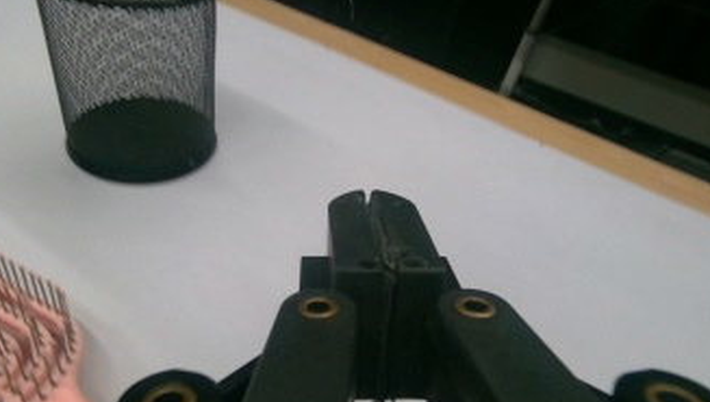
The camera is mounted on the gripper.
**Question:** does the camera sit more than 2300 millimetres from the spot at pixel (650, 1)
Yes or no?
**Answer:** no

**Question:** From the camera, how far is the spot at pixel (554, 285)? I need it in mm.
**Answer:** Roughly 252 millimetres from the viewpoint.

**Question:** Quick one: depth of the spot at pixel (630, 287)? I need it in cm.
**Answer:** Around 26.4 centimetres.

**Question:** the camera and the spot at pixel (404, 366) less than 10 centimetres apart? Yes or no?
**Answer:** yes

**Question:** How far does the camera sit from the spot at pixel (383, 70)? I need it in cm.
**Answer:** The spot at pixel (383, 70) sits about 45.0 centimetres away.

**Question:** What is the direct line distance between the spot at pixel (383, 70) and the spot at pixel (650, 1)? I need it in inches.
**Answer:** About 52.6 inches apart.

